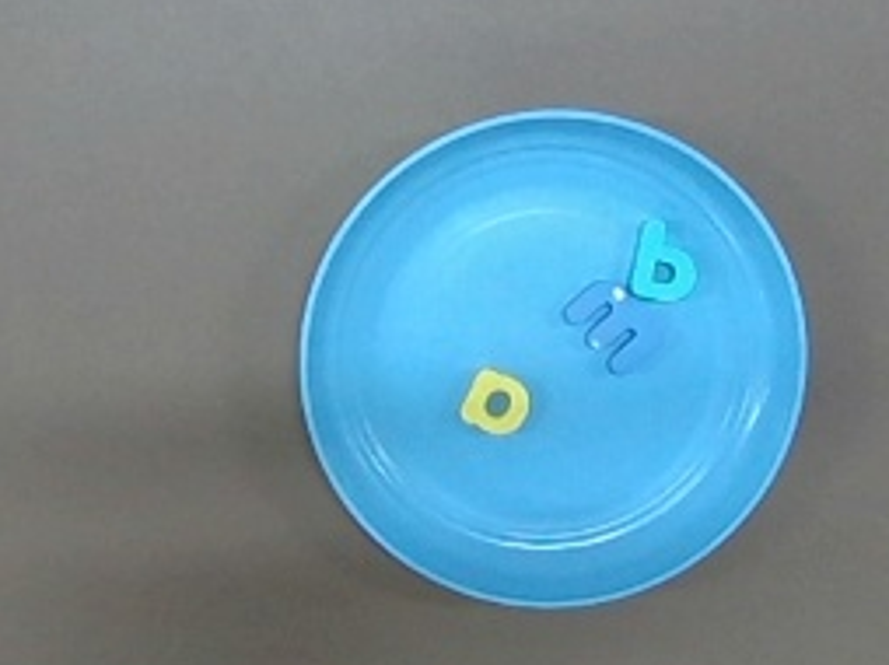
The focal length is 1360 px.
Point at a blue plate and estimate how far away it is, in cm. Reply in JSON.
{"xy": [551, 341], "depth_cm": 54.3}
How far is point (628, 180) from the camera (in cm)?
53.4
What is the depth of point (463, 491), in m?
0.547
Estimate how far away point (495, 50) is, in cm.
53.8
